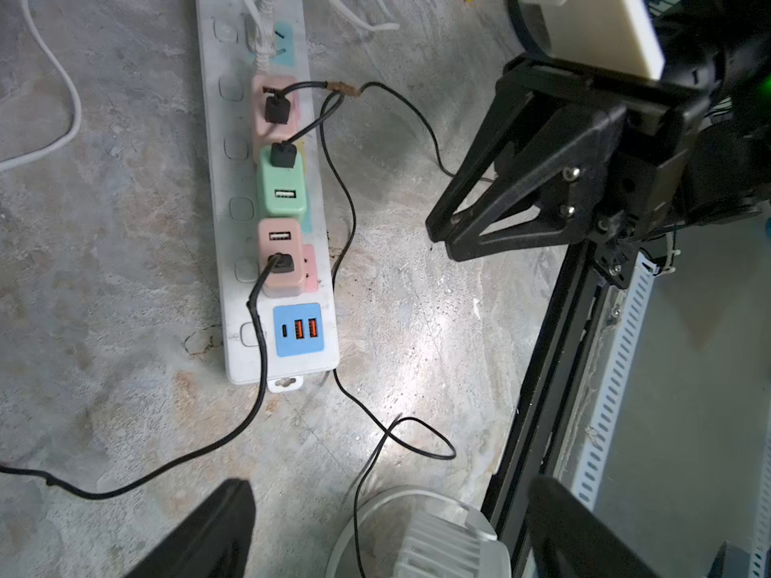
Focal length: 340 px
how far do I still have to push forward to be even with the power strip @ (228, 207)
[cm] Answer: roughly 17.1 centimetres
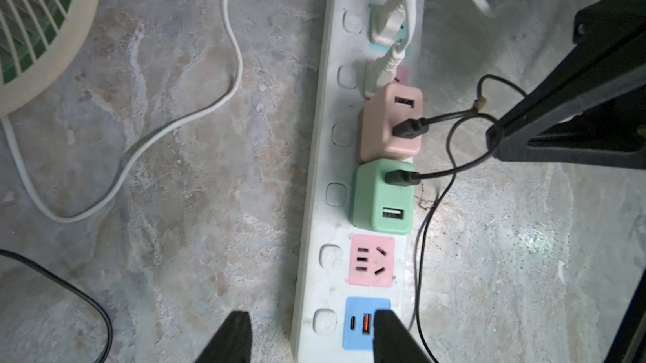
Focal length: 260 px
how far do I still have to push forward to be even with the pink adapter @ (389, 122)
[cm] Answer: roughly 8.8 centimetres
